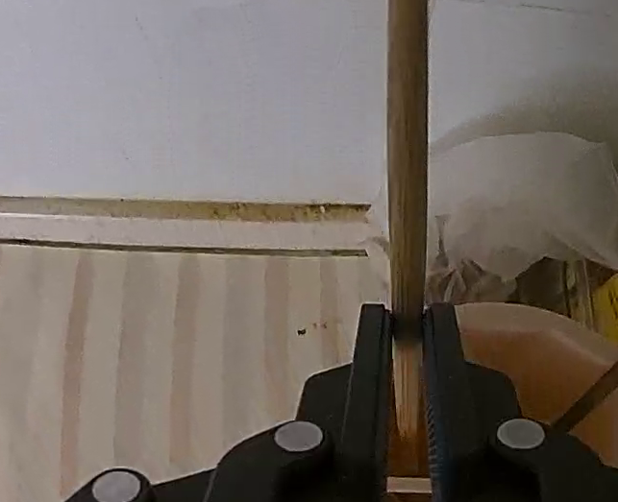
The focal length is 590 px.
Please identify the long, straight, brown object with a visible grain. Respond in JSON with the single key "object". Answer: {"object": "wooden stick"}
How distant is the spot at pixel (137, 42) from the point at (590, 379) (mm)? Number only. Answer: 234
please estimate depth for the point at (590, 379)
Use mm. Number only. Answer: 193
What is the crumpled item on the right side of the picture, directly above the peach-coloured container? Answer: A whitish plastic bag
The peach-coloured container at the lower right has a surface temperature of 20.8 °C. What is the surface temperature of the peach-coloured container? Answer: The surface temperature of the peach-coloured container is 20.8 °C.
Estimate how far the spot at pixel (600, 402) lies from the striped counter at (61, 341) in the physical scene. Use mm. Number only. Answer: 346
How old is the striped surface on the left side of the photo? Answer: The age of the striped surface cannot be determined from the photo.
